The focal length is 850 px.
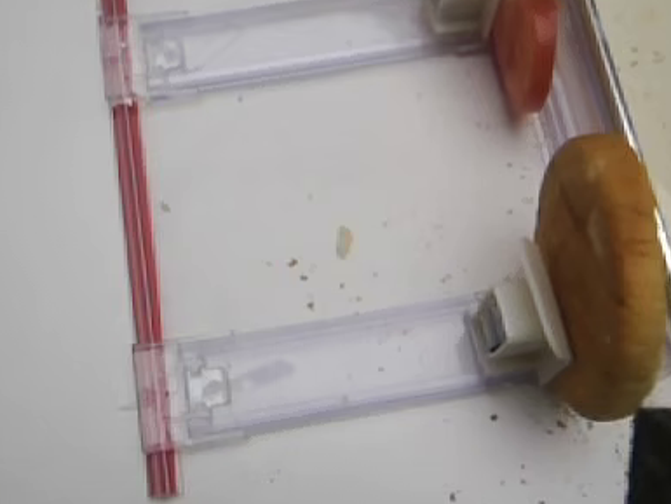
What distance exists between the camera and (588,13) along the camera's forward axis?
34.7 cm

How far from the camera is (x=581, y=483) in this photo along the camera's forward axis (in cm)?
29.5

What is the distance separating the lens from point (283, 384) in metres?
0.306

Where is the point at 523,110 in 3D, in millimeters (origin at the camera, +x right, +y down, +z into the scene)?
(68, -51, 316)

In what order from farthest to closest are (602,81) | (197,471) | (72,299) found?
1. (602,81)
2. (72,299)
3. (197,471)

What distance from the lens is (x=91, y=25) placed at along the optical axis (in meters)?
0.354

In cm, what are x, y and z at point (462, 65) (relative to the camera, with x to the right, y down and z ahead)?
(5.1, -7.5, 34.9)

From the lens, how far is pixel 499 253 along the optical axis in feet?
1.060

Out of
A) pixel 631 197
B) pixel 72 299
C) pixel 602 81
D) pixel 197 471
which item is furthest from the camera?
pixel 602 81

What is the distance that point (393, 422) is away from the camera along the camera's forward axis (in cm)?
30.2

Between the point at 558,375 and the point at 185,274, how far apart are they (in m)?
0.139

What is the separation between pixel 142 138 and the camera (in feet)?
1.108

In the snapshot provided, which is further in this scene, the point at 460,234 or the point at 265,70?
the point at 265,70

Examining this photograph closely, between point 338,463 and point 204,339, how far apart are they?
0.066 m

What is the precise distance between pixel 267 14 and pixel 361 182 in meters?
0.085

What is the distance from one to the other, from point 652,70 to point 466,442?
166 millimetres

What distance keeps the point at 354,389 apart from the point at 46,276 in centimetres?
12.3

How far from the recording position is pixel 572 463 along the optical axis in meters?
0.298

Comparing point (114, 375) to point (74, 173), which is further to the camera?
point (74, 173)

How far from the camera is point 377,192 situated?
0.331 metres

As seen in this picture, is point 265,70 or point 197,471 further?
point 265,70

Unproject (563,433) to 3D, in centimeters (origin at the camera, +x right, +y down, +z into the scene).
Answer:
(8.0, 6.3, 30.1)

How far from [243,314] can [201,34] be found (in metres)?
0.121
